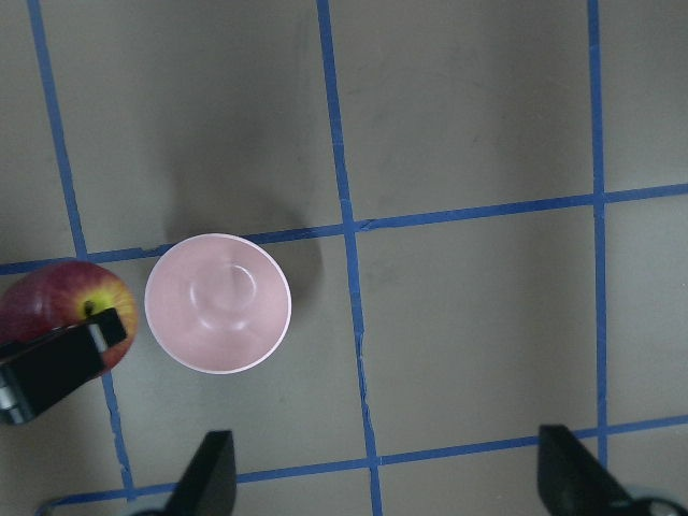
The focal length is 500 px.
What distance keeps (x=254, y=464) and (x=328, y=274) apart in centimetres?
20.8

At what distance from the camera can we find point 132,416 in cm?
48.4

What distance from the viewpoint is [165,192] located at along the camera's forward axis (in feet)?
1.47

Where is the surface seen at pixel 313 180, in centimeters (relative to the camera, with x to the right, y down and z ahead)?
(-2.9, -7.2, 45.2)

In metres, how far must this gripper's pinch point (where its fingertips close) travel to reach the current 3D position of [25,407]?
0.17

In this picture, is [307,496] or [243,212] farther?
[307,496]

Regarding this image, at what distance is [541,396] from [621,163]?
23.7 cm

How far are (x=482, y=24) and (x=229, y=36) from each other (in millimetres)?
219

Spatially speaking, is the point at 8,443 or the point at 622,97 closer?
the point at 622,97

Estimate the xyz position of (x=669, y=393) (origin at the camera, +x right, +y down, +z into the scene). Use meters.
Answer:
(0.330, 0.137, 0.507)

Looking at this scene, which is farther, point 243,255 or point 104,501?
point 104,501

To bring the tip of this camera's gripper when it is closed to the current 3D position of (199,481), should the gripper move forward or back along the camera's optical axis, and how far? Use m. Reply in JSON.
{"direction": "back", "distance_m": 0.044}

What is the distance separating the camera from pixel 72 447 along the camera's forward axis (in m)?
0.49

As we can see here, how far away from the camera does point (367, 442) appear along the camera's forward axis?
500 mm

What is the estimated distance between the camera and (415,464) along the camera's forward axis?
507mm

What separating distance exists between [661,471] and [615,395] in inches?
4.19

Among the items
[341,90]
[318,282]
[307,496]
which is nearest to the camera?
[341,90]

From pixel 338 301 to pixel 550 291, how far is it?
0.20 metres

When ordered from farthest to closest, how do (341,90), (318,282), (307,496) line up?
(307,496) > (318,282) > (341,90)

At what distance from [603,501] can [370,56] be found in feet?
1.31

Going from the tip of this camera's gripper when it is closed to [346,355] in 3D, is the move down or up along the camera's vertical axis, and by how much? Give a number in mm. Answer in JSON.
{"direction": "down", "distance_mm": 35}

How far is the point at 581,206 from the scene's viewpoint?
1.533ft

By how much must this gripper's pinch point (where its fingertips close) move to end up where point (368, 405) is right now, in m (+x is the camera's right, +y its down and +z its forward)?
(0.010, 0.087, 0.333)

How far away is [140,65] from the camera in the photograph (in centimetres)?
42.7

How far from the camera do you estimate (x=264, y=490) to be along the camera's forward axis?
505 millimetres

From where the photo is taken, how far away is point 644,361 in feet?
1.64

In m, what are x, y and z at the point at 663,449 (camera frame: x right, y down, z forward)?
(0.332, 0.198, 0.518)
